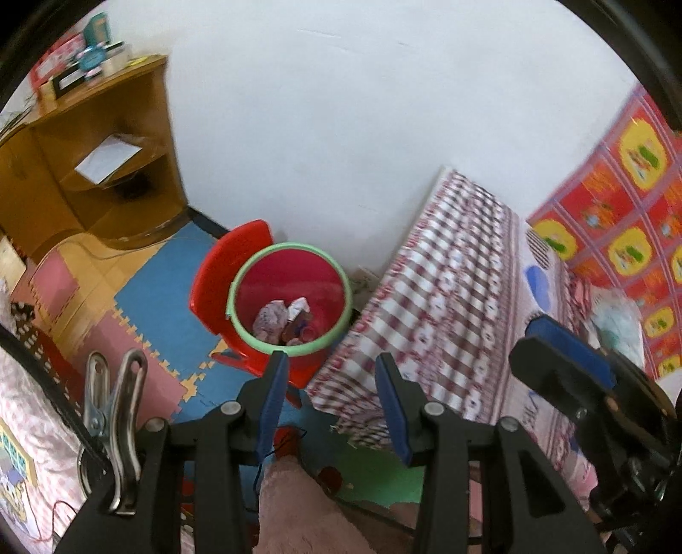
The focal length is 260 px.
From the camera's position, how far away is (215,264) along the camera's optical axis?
526 mm

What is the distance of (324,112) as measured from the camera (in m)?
0.426

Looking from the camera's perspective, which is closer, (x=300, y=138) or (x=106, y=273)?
(x=300, y=138)

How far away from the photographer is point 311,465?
773 mm

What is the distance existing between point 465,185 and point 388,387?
389 mm

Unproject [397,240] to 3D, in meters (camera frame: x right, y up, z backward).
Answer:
(0.158, 0.119, -0.599)

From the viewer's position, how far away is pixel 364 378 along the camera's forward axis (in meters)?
0.198

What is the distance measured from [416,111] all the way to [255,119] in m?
0.373

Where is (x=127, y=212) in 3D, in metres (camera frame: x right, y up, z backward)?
(-0.955, 0.369, -0.919)

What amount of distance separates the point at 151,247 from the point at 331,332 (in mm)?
1016

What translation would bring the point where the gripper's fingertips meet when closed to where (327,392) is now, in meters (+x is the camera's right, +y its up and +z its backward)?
(-0.003, -0.068, -0.121)

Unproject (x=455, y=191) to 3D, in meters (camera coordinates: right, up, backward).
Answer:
(0.190, 0.150, -0.343)

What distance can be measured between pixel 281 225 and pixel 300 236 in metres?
0.070

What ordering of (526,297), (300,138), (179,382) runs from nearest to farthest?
(526,297), (300,138), (179,382)

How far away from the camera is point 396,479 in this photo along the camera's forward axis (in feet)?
2.581

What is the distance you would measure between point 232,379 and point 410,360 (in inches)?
31.73

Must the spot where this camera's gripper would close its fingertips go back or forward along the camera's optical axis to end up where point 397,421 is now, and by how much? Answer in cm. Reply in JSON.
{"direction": "back", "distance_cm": 4.9}

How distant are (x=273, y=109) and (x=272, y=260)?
1.143 feet

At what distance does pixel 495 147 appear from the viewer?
1.031ft

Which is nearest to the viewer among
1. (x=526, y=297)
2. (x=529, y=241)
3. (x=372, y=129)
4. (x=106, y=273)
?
(x=526, y=297)

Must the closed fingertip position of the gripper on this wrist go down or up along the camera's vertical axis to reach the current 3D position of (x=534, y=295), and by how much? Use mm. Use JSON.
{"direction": "up", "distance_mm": 29}

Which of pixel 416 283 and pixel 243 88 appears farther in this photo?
pixel 243 88

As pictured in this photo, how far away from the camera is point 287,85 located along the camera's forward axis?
402mm

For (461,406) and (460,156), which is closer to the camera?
(461,406)

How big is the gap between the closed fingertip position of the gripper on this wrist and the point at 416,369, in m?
0.110

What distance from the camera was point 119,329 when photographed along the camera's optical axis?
0.809 meters

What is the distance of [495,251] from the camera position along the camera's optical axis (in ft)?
1.005
